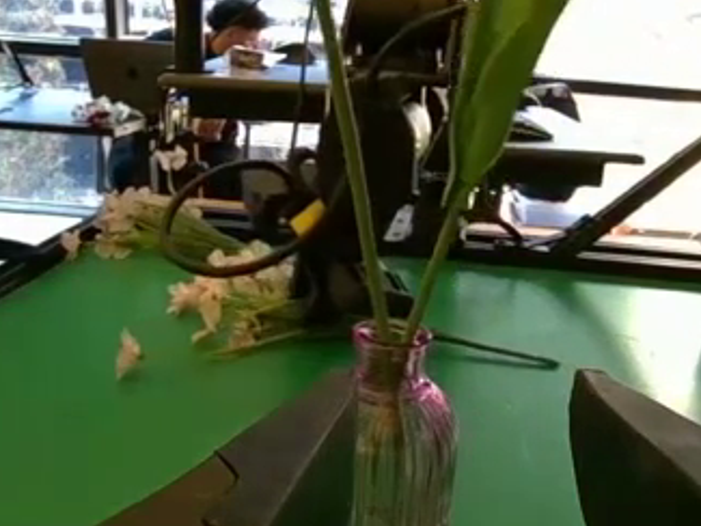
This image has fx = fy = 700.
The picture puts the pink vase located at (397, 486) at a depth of 237 millimeters.
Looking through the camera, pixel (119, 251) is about 735 millimeters away.
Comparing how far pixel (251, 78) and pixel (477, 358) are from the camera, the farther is pixel (251, 78).
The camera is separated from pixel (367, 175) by 412 millimeters.
